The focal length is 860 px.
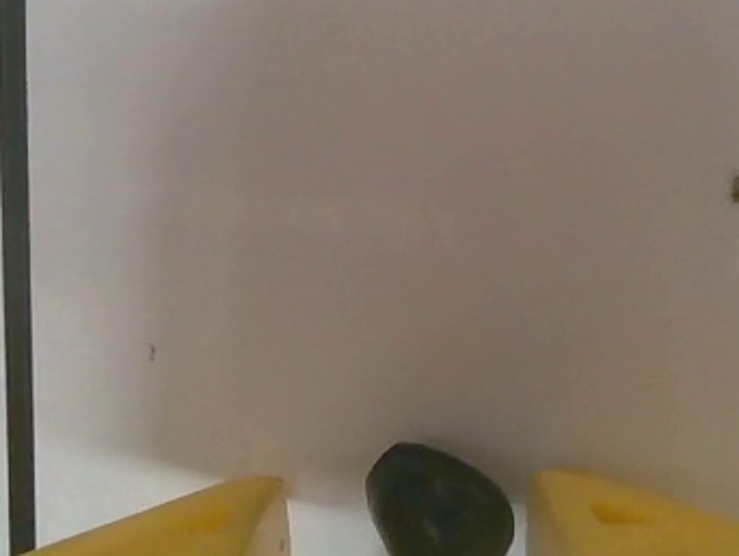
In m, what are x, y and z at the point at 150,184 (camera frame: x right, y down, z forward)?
(-0.026, -0.011, 0.100)

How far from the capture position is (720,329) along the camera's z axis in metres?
0.087

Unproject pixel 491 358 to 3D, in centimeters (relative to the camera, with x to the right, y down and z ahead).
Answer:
(1.3, 0.9, 9.4)

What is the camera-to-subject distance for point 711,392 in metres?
0.089

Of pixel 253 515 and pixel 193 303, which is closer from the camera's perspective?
pixel 253 515

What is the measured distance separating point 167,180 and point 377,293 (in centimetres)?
2.8

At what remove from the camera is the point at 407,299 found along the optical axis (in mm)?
95

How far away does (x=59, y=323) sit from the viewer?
0.351ft

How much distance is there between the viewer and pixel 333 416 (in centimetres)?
10.0

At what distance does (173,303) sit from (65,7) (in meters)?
0.037

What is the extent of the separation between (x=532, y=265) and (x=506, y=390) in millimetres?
14

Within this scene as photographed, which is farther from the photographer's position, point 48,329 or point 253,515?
point 48,329

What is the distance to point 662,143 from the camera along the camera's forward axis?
0.278ft

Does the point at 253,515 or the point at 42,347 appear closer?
the point at 253,515

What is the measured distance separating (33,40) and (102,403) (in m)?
0.045

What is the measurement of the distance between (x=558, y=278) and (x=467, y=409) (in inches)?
0.71

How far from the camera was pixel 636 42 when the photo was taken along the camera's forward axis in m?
0.083

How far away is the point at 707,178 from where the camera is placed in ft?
0.277

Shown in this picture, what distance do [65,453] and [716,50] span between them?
0.090 meters

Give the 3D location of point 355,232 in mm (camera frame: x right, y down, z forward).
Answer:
(-2, -5, 95)

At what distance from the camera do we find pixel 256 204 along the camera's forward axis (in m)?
0.097
